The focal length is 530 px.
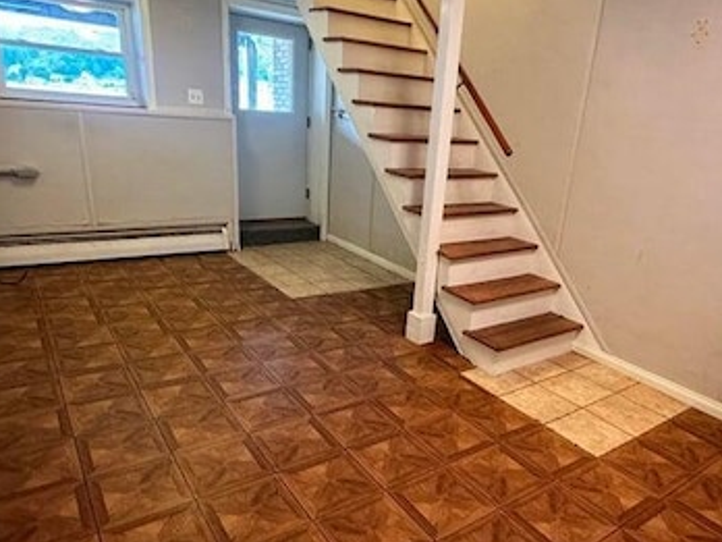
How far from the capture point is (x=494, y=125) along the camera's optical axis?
3261 mm

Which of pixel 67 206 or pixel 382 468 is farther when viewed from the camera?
pixel 67 206

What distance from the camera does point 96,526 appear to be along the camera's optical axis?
170cm

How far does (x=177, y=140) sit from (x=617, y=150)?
3.33m

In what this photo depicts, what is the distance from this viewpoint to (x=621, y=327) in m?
2.86

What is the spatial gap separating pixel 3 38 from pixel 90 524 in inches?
142

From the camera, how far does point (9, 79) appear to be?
4.01 m

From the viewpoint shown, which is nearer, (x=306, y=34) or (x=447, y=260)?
(x=447, y=260)

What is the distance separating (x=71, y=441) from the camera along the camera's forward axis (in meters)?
2.13

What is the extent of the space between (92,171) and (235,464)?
3071 millimetres

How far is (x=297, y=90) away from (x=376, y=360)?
3.32 meters

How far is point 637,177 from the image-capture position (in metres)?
2.70

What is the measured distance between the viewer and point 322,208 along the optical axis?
5319 millimetres

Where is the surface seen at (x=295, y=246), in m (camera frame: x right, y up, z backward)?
(-0.58, 0.20, -5.16)

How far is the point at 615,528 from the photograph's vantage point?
170 centimetres

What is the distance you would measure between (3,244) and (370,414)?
10.4ft

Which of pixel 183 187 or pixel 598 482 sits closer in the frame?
pixel 598 482

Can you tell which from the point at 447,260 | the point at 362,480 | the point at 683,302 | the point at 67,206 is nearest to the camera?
the point at 362,480

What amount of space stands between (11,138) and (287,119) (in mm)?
2214

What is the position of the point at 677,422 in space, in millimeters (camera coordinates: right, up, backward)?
(1518, -729, -2362)

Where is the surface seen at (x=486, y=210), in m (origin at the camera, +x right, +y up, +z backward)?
(0.79, 0.35, -3.28)

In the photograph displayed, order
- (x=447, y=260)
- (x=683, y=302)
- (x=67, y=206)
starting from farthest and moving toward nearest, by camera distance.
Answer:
1. (x=67, y=206)
2. (x=447, y=260)
3. (x=683, y=302)

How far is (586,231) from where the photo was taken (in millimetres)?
2988
